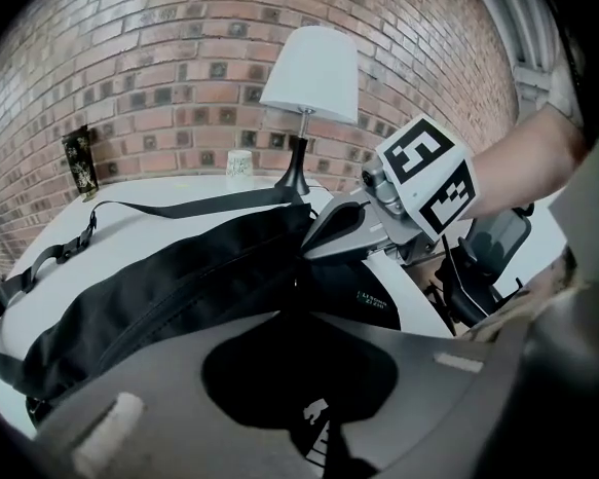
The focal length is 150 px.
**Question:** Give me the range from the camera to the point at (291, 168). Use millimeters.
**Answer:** Somewhere near 372 mm.

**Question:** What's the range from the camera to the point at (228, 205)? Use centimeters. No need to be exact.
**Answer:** Maybe 27 cm.

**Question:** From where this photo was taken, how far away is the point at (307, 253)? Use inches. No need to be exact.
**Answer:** It's about 7 in away.

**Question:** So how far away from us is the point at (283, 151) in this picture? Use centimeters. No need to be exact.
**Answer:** Looks like 43 cm.

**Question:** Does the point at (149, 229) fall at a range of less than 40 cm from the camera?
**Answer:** yes

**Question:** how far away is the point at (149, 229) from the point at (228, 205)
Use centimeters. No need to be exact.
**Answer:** I get 15 cm.

